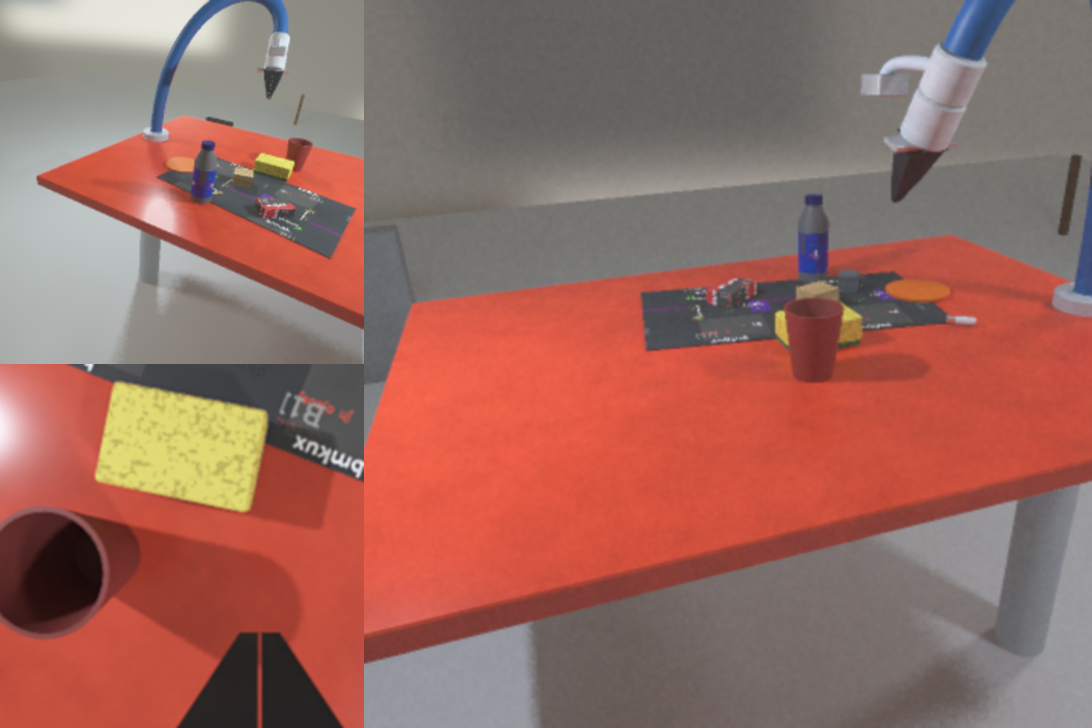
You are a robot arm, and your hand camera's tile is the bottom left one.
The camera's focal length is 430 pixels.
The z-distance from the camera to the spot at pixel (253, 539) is 30.4 cm.
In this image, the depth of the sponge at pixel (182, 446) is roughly 26.6 cm.
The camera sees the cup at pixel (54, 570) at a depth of 30.5 cm.
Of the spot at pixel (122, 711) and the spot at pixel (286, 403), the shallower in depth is the spot at pixel (286, 403).
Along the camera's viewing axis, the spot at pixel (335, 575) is 29.4 cm out.
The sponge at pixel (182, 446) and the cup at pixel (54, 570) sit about 11.9 cm from each other.
